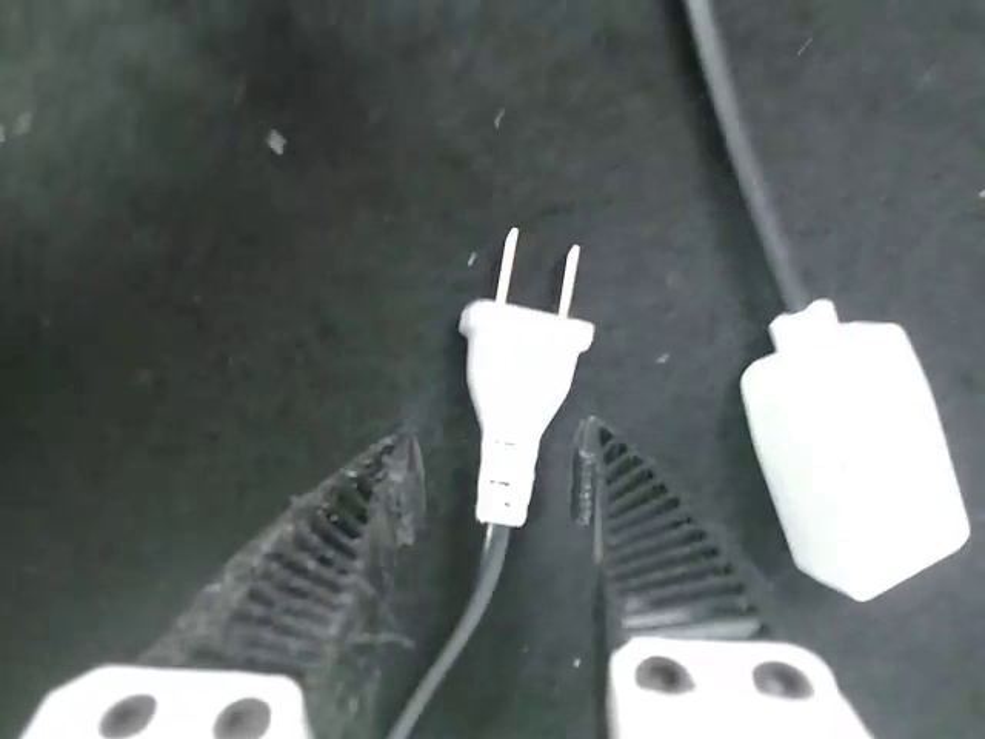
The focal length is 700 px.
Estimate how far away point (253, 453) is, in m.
0.13
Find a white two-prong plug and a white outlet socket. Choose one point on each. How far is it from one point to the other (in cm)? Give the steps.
White two-prong plug: at (522, 362), depth ≈ 12.1 cm
White outlet socket: at (854, 453), depth ≈ 13.5 cm
Gap across the image ≈ 6.7 cm
Depth gap = 13.5 − 12.1 = 1.4 cm
Distance = √(gap across the image² + depth gap²) = √(6.7² + 1.4²) = 6.8 cm
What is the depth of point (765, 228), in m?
0.15
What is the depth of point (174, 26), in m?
0.12
